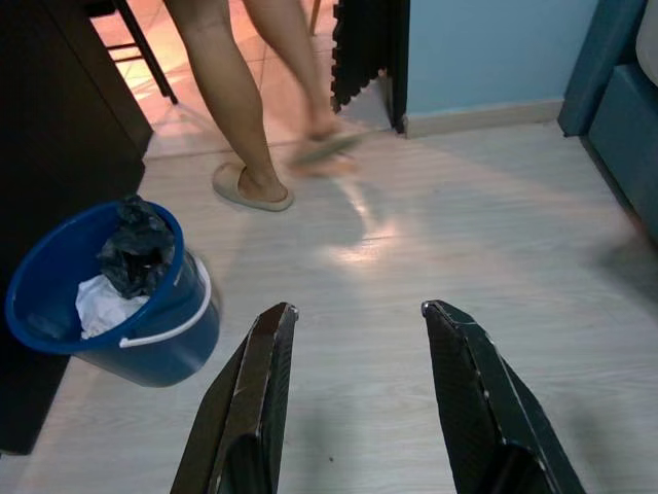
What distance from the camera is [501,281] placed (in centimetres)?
89.3

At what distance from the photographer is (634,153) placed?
871 millimetres

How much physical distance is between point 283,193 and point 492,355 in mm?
1005

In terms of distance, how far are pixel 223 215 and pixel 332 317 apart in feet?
1.362

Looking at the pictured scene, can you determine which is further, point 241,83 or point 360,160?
point 360,160

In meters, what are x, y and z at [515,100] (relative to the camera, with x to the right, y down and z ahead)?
(0.485, -0.391, 1.103)

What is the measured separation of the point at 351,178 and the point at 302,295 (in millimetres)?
362

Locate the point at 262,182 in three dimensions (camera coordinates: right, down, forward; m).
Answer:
(-0.163, -0.161, 1.020)

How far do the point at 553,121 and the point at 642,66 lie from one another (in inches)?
12.39

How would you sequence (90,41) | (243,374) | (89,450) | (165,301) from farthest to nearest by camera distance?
(90,41), (89,450), (165,301), (243,374)

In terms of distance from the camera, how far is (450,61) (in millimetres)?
1007

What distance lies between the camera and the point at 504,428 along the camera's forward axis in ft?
0.222

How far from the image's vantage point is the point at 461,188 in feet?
3.439

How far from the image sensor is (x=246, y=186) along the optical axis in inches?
42.08

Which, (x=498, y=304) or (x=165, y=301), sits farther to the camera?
(x=498, y=304)

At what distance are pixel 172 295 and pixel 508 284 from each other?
2.169 ft

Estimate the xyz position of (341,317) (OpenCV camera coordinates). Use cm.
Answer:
(2.4, 14.2, 88.8)

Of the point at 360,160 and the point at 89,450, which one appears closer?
the point at 89,450

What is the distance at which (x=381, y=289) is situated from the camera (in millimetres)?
913

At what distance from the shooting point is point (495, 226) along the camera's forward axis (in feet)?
3.178

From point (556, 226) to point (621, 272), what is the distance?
6.11 inches

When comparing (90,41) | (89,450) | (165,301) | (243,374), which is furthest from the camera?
(90,41)

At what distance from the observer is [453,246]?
0.952 meters
